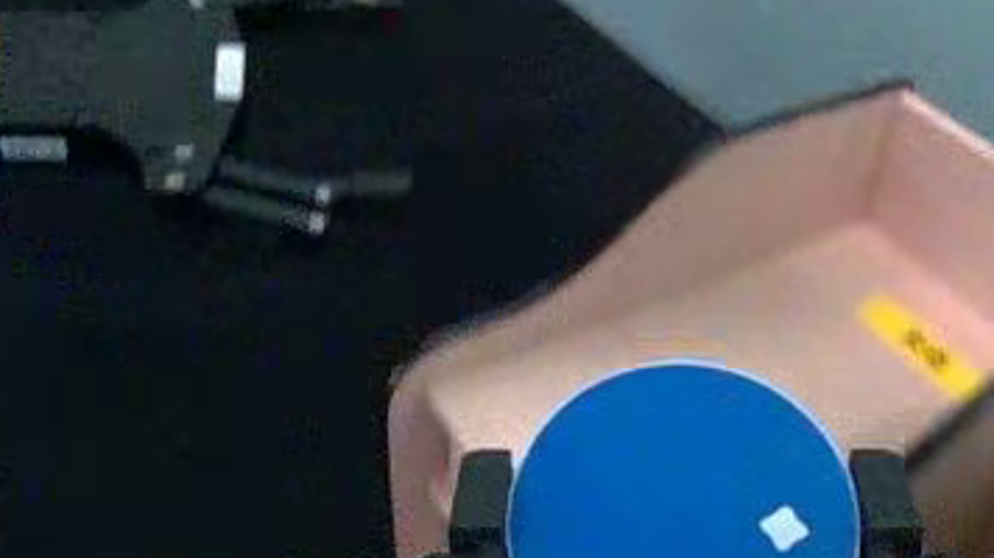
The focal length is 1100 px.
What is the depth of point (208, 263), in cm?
46.9
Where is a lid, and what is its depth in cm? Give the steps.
Location: (685, 525)
Edges: (509, 530), (858, 530)
Apparent span = 858 − 509 = 349 px
Real span ≈ 4.7 cm
Distance = focal length × real span / apparent span = 1100 × 4.7 / 349 = 14.8 cm
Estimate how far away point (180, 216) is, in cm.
32.5
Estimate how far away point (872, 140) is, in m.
0.371
